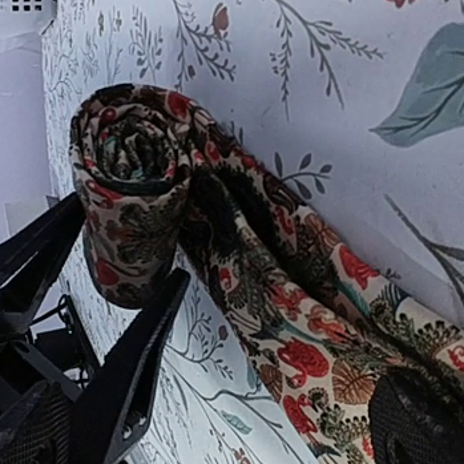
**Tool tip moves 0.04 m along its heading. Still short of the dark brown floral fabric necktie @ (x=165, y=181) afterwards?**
yes

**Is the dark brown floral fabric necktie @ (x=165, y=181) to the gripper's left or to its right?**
left

